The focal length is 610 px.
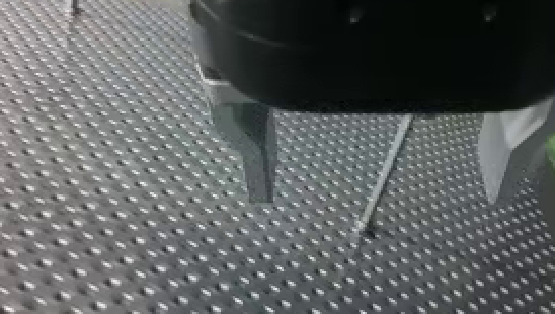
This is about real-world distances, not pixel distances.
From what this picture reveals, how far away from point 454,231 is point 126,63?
34.8 centimetres

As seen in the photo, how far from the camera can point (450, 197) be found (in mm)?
551

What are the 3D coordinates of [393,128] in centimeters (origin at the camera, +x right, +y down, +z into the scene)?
(12.4, -3.0, 64.6)

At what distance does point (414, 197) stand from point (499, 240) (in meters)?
0.081

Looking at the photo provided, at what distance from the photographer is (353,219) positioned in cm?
47.9

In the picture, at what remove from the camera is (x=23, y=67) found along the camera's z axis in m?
0.553

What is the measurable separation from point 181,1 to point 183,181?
1.337ft

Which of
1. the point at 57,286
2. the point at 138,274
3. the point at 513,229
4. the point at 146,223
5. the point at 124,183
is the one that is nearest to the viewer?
the point at 57,286

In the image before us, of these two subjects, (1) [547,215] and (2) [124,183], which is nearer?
(2) [124,183]

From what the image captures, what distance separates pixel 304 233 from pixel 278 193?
50 mm

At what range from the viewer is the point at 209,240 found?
0.419 m

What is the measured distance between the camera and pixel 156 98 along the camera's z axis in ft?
1.868

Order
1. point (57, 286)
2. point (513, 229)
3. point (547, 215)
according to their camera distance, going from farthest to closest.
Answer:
point (547, 215)
point (513, 229)
point (57, 286)

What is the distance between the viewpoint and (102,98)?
0.544m

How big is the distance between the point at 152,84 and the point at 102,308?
0.942 ft

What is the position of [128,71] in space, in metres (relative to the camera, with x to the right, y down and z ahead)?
(-0.140, -0.080, 0.600)

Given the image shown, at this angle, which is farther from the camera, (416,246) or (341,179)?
(341,179)

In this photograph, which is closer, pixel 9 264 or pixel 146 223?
pixel 9 264

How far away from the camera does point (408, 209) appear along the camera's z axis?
51.4 cm

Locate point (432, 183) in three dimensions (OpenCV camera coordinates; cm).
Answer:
(14.5, 2.5, 56.6)

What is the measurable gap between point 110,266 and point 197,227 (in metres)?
0.071

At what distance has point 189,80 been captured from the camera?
620mm

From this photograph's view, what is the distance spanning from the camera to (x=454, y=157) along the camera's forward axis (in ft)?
2.057
